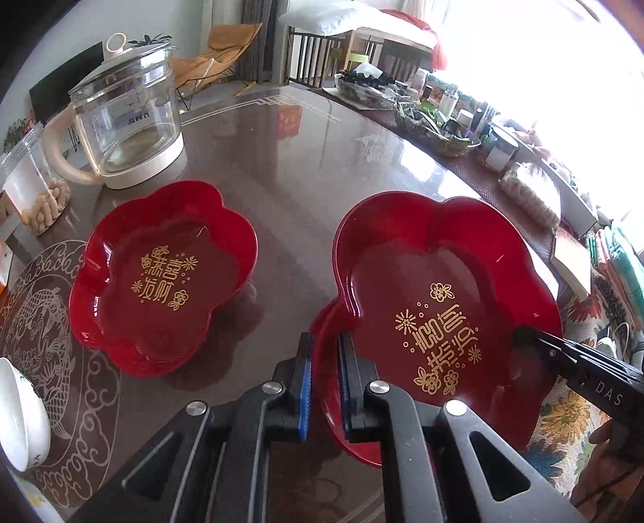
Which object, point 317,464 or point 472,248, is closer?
point 317,464

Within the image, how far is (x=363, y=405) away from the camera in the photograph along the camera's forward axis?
2.74 inches

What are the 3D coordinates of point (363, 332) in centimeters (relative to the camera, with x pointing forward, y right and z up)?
(13.5, 2.1, -3.1)

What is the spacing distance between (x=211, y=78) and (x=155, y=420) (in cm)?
197.4

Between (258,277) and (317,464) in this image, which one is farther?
(258,277)

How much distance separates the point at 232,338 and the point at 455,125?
720 millimetres

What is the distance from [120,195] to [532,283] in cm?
45.4

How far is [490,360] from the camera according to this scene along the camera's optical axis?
13.3cm

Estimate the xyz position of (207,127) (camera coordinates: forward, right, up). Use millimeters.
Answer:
(337, -206, 259)

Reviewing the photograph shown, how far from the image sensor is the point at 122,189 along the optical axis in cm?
24.4

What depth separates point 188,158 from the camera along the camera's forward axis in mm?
285

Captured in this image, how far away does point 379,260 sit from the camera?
153 millimetres

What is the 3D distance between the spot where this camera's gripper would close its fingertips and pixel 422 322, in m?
0.060

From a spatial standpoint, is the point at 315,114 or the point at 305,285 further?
the point at 315,114

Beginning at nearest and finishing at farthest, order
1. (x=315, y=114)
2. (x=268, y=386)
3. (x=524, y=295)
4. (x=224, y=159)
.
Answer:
(x=268, y=386)
(x=524, y=295)
(x=224, y=159)
(x=315, y=114)

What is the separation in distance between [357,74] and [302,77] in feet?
5.326

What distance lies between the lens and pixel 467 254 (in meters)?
0.161

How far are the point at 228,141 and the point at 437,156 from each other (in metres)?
0.468

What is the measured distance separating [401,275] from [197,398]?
0.169 metres

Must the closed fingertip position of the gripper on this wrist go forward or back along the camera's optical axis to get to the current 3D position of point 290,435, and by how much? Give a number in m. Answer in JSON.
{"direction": "back", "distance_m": 0.069}

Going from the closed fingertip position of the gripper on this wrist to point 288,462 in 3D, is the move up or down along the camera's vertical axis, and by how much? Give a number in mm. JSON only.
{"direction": "down", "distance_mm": 95}

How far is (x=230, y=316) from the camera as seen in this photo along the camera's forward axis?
18.7cm

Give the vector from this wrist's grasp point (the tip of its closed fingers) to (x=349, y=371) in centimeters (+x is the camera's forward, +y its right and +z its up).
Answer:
(-4.8, 0.9, 0.1)

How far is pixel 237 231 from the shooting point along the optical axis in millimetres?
191

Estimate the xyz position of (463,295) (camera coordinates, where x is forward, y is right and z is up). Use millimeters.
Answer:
(151, 94, -13)

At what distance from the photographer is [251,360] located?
17.2 centimetres

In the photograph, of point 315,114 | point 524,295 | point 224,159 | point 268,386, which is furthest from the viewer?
point 315,114
